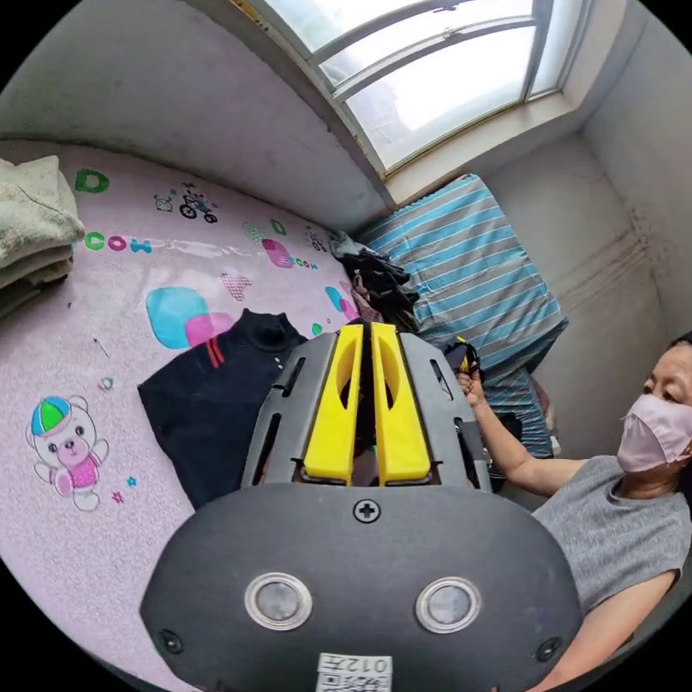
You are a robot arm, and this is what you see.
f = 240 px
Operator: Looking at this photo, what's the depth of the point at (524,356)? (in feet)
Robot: 5.3
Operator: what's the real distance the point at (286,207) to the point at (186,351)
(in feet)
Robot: 3.7
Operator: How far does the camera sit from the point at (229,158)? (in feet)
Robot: 2.4
